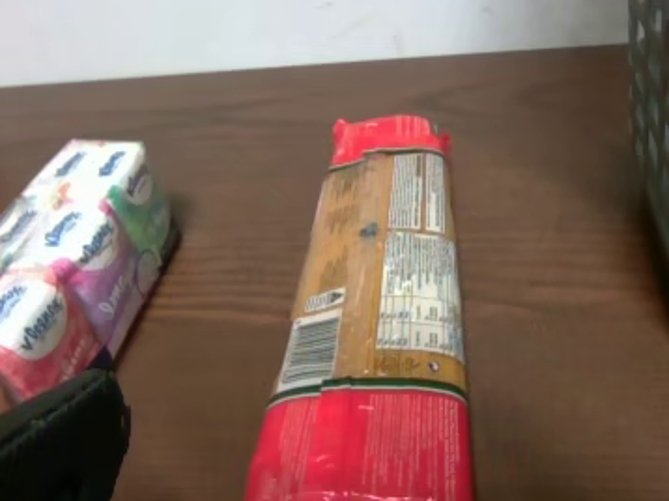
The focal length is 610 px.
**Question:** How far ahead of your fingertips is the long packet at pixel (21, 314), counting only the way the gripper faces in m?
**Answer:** 0.140m.

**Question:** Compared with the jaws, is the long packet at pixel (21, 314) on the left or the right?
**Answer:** Left.

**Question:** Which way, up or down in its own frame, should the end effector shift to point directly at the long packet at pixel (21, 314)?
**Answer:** Down.

